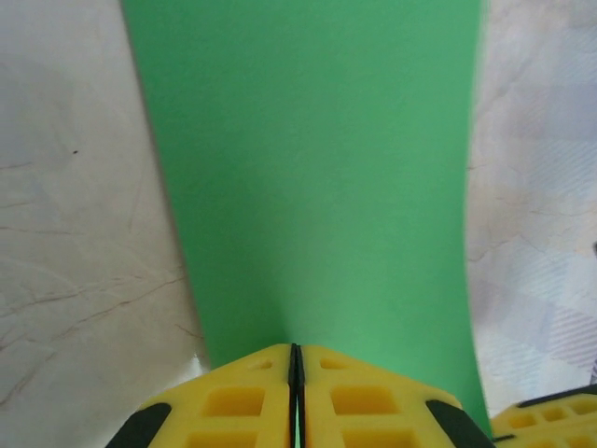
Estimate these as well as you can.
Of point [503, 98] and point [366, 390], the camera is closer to point [366, 390].
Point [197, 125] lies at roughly 8 centimeters from the camera.
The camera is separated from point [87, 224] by 7 centimeters.
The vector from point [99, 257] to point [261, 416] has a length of 5 centimeters.
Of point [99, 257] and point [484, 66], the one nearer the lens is point [99, 257].
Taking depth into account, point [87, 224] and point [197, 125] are 3 centimeters apart.
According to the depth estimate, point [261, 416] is 6 centimeters from the camera.
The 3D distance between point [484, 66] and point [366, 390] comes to 14 centimeters.
